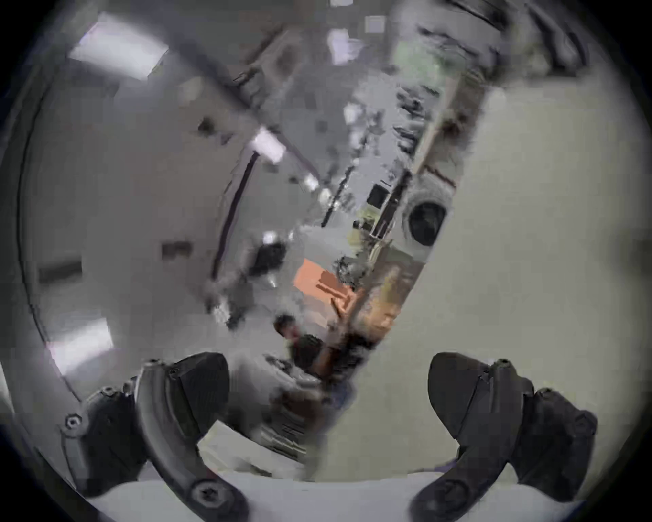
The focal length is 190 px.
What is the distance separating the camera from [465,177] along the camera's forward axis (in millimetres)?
634

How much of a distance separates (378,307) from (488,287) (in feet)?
4.919

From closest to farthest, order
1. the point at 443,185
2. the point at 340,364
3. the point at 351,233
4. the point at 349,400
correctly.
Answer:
the point at 349,400, the point at 443,185, the point at 340,364, the point at 351,233

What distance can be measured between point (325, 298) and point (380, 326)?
5379mm

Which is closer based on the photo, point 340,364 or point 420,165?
point 420,165

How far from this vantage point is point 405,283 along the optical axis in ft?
5.262

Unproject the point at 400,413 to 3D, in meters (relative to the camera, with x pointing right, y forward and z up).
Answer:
(0.223, 0.438, -0.458)

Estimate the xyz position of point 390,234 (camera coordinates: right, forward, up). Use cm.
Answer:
(47.0, 135.8, 20.0)

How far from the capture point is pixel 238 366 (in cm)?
431.3

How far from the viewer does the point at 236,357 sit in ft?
14.906

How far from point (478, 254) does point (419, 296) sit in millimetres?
360

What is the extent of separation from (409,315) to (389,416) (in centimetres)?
42.7

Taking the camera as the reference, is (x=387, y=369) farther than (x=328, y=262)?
No

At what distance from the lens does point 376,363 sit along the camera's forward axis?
2.909 feet

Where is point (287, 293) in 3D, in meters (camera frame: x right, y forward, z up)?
(-1.415, 6.985, -1.163)

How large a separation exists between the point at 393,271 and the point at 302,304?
5391mm

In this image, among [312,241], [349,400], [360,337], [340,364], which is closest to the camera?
[349,400]

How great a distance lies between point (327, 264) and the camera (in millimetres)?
6613

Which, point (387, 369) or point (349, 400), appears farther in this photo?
point (349, 400)

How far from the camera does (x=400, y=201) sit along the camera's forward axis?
1297mm

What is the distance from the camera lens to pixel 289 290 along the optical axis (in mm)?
7063

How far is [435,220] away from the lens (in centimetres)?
129.5

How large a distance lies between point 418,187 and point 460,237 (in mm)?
856
